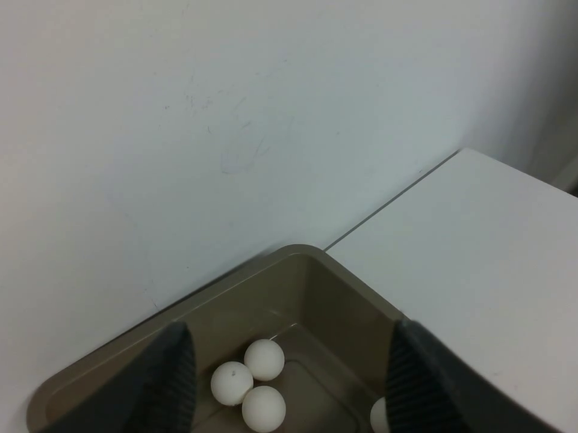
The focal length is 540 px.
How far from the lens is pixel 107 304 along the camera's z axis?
1.482 feet

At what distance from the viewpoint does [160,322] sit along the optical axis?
486 millimetres

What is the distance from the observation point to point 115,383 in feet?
0.287

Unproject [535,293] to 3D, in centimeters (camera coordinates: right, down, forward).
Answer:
(30.0, 9.4, 66.9)

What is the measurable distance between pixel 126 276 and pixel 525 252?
20.56 inches

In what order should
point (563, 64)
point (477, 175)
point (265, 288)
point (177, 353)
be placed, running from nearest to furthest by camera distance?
point (177, 353), point (265, 288), point (477, 175), point (563, 64)

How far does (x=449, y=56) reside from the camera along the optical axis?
2.250ft

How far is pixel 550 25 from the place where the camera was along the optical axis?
0.900 m

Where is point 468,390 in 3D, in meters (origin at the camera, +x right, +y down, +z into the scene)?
(0.028, 0.028, 0.086)

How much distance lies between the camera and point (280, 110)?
0.489m

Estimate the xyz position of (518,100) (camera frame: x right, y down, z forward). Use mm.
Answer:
(410, -207, 987)

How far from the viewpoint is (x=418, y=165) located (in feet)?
2.621

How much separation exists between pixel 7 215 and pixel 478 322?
50.5 cm

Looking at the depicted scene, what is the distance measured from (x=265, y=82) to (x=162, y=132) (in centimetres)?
10.4

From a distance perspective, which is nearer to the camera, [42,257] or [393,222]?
[42,257]

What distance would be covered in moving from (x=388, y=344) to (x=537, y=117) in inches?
31.90

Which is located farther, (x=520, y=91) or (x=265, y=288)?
(x=520, y=91)

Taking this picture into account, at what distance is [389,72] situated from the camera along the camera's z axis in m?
0.596

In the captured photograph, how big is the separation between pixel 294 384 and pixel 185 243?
0.189m

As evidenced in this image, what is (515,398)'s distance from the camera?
1.830 feet

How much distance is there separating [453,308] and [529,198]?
0.893 ft

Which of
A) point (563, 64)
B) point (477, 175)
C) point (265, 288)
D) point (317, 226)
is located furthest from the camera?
point (563, 64)
